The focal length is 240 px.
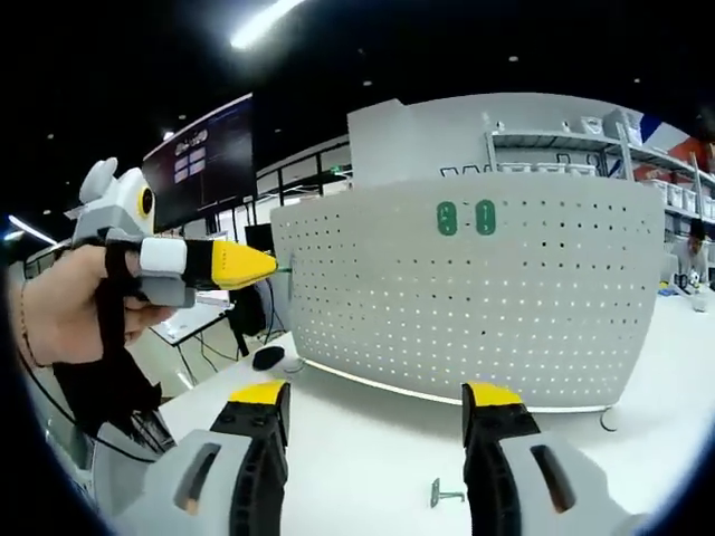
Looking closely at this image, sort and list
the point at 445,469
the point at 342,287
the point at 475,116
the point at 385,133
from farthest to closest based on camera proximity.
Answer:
the point at 385,133 → the point at 475,116 → the point at 342,287 → the point at 445,469

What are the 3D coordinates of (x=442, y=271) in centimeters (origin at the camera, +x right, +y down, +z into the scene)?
(9.8, -0.4, 31.7)

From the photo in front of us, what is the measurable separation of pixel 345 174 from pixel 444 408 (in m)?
3.88

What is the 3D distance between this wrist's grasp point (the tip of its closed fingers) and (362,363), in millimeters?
339

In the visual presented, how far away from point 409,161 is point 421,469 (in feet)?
9.47

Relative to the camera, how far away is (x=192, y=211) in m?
0.57

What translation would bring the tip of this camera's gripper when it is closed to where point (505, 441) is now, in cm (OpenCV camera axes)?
(3.0, -0.4, -7.7)

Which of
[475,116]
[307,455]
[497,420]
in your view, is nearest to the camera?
[497,420]

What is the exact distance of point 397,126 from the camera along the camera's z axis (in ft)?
8.24

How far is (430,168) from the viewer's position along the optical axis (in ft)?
8.46

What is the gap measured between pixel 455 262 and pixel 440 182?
109 mm

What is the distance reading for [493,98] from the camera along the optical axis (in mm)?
1946

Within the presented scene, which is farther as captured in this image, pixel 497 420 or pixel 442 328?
pixel 442 328

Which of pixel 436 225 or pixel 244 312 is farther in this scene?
pixel 244 312

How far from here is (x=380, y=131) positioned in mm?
2592

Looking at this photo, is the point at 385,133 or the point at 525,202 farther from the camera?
the point at 385,133

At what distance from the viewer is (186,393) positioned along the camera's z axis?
0.39 metres

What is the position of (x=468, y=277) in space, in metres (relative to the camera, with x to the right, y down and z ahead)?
(0.130, 0.004, 0.300)

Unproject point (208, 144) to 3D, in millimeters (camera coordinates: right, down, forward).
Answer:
(-498, -397, 510)

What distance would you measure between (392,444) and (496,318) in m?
0.24

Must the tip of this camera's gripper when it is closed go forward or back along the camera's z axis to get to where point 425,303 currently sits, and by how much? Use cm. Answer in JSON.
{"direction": "forward", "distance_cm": 21.5}

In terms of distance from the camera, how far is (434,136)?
244.4 cm

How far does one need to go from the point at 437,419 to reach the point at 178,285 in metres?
0.40

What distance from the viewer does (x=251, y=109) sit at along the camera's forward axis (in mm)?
491

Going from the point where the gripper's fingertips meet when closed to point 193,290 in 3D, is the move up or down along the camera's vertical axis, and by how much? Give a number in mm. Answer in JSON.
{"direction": "up", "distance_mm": 44}

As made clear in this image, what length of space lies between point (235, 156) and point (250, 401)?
0.67 meters

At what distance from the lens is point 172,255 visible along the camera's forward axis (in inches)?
4.03
